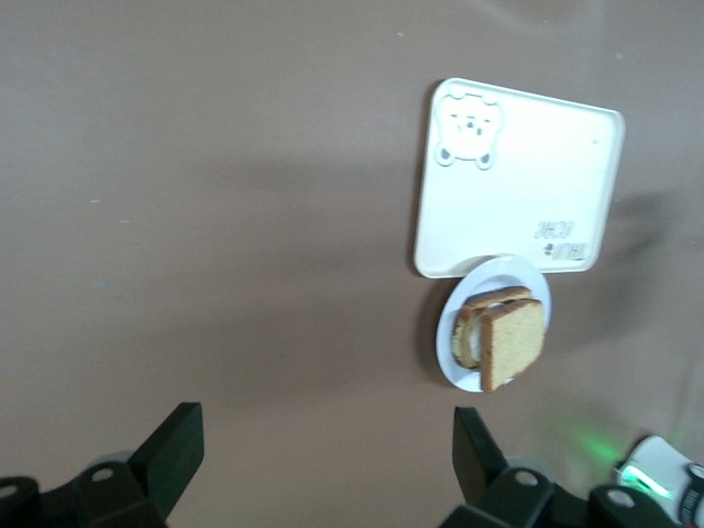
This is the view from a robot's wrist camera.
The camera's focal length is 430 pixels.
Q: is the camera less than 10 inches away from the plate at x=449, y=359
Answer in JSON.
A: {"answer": false}
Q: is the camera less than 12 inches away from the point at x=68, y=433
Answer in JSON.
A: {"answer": false}
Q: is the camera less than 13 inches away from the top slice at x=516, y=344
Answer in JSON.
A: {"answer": false}
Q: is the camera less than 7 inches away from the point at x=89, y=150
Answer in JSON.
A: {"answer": false}
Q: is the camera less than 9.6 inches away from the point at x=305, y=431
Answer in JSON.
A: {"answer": false}
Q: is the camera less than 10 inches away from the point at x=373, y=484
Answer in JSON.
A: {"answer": false}
